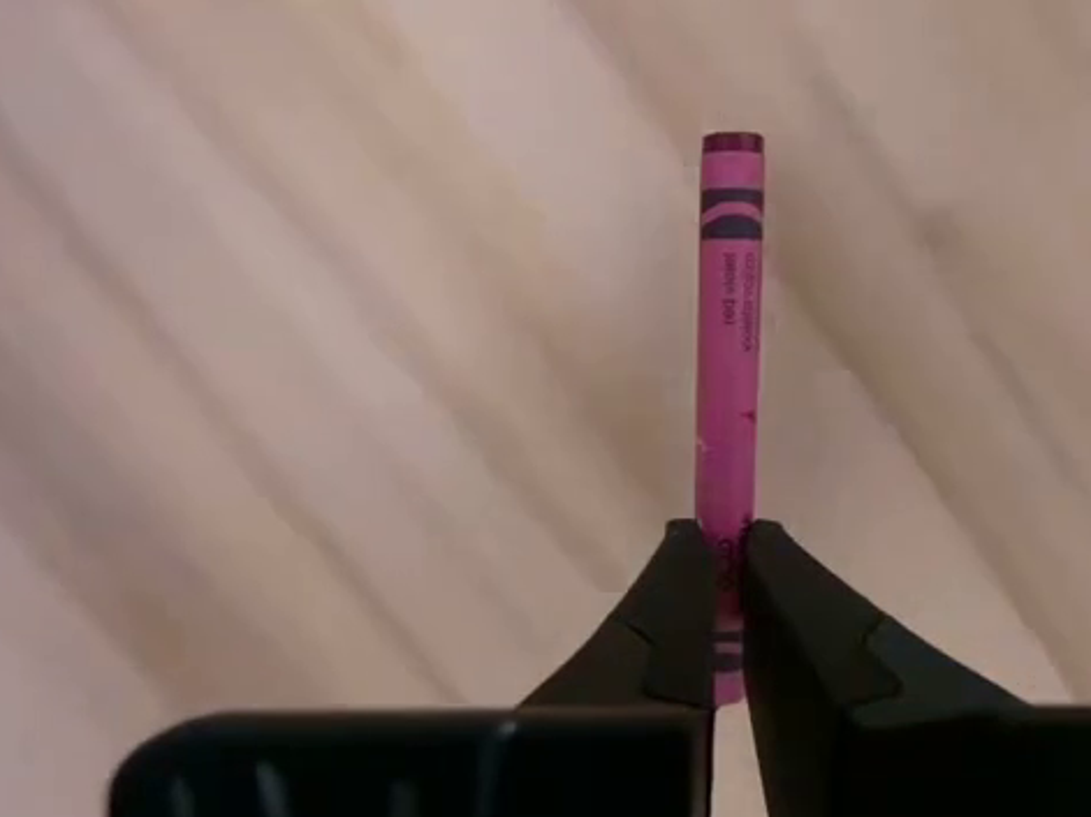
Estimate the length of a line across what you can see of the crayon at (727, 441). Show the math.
Real span ≈ 7.4 cm
Opposite edges: (723, 704), (733, 133)
Apparent span = √((733 - 723)² + (704 - 133)²) = 571 px
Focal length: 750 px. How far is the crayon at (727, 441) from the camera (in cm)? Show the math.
Distance from the camera = focal length × real span / apparent span = 750 × 7.4 / 571 = 9.7 cm
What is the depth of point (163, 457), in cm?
13.8
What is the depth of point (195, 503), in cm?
14.0
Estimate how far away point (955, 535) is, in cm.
12.4
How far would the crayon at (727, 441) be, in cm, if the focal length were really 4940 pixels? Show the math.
Distance from the camera = focal length × real span / apparent span = 4940 × 7.4 / 571 = 64.0 cm
